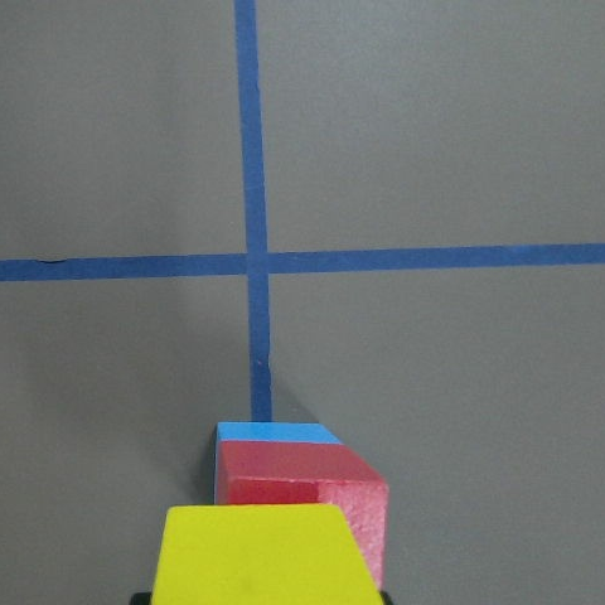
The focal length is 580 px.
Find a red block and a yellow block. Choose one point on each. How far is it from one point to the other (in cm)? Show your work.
Red block: at (259, 472), depth ≈ 19.2 cm
Yellow block: at (250, 553), depth ≈ 15.0 cm
Gap across the image ≈ 1.0 cm
Depth gap = 19.2 − 15.0 = 4.2 cm
Distance = √(gap across the image² + depth gap²) = √(1.0² + 4.2²) = 4.3 cm
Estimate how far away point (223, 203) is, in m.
0.278
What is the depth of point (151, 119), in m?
0.276
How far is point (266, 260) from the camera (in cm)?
27.9
